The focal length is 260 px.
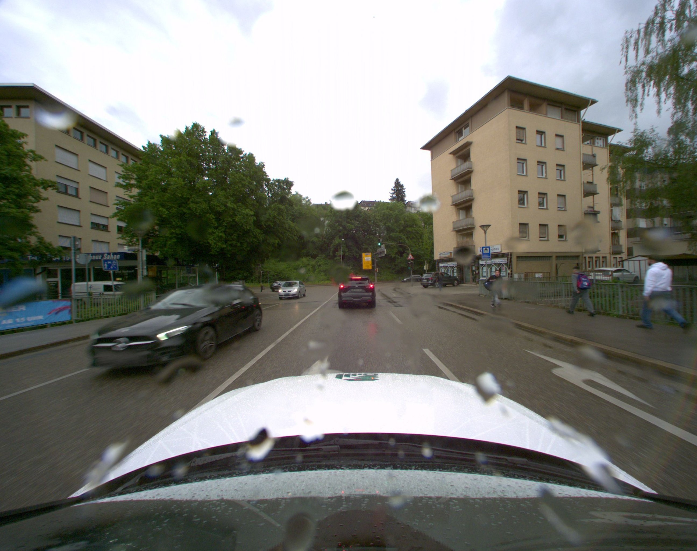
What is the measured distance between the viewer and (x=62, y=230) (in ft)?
80.0

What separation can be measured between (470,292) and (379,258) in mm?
42961

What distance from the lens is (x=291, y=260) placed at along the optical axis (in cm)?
6910

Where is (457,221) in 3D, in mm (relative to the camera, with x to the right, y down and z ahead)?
(11271, -5661, 28344)

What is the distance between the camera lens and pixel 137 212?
63.7 feet

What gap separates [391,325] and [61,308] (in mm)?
12463

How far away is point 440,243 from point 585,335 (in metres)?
27.2

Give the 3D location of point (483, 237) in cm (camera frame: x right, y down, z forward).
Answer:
(1284, -357, 2564)

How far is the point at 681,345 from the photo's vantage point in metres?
4.87

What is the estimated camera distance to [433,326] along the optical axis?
25.7 ft

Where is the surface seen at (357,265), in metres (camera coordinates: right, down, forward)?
(1.09, -2.08, 65.79)

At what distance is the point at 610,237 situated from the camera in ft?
102

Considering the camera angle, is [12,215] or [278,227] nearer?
[12,215]

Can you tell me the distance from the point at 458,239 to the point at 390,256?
38.6 metres

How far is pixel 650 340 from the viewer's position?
5231 millimetres

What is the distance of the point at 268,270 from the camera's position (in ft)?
189

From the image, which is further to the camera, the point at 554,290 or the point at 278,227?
the point at 278,227

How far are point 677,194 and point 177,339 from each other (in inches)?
1109

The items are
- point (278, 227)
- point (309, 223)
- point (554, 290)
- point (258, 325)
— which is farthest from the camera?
point (309, 223)

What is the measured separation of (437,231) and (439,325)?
26638 mm

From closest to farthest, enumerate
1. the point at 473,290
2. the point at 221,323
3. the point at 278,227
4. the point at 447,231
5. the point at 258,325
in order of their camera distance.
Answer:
the point at 221,323, the point at 258,325, the point at 473,290, the point at 278,227, the point at 447,231

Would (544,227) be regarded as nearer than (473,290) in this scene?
No

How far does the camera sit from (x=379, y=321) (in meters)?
8.91
